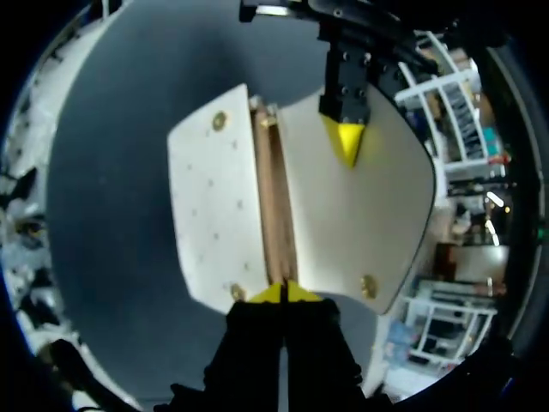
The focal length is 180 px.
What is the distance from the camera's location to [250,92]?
0.866 ft

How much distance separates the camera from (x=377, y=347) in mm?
2128

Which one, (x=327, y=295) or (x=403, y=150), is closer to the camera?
(x=403, y=150)

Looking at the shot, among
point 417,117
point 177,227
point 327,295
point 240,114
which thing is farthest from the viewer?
point 417,117

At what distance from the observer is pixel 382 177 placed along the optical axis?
0.104 meters

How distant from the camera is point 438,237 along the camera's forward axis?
3255 millimetres

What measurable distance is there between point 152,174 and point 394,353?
3.898 m

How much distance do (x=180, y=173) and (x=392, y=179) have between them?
0.673 ft

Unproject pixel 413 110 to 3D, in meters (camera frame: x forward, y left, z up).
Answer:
(2.056, -2.098, 1.679)

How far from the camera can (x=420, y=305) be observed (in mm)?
2386

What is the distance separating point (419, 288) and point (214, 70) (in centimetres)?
385.6

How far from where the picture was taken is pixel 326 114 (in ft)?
0.348

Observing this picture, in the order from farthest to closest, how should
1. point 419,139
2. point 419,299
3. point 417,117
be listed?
point 419,299
point 417,117
point 419,139

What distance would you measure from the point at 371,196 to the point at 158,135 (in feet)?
0.856

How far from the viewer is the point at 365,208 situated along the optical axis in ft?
0.404

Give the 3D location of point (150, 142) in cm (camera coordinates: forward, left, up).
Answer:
(18.4, 17.9, 9.6)

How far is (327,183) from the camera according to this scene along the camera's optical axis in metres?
0.150

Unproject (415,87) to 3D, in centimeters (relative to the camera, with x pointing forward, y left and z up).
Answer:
(169.5, -198.2, 190.3)

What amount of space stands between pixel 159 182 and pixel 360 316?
0.529 m

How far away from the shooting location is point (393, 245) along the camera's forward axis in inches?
4.03

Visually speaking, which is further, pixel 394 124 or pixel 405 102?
pixel 405 102

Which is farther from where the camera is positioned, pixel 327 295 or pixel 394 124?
pixel 327 295

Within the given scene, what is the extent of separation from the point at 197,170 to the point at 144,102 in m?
0.167
